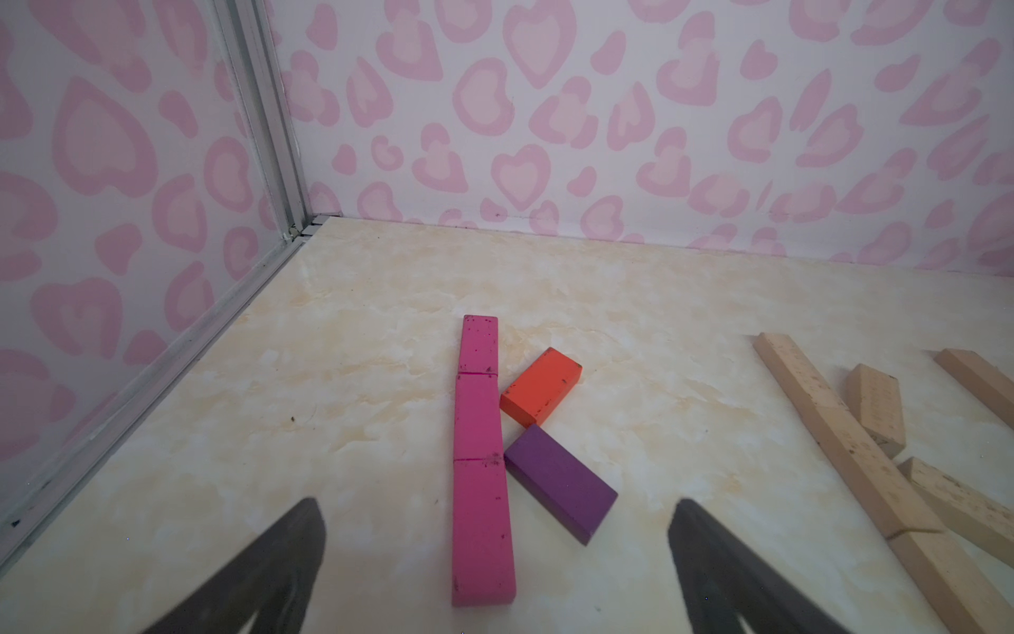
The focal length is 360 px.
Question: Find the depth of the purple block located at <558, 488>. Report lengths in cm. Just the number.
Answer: 19.2

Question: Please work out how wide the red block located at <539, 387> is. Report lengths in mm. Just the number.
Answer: 31

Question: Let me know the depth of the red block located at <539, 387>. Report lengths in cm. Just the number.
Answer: 24.1

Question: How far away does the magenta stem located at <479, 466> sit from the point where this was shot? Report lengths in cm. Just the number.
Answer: 19.6

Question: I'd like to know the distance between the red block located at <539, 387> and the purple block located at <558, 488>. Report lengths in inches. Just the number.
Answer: 2.5

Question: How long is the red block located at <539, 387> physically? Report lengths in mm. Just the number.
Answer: 60

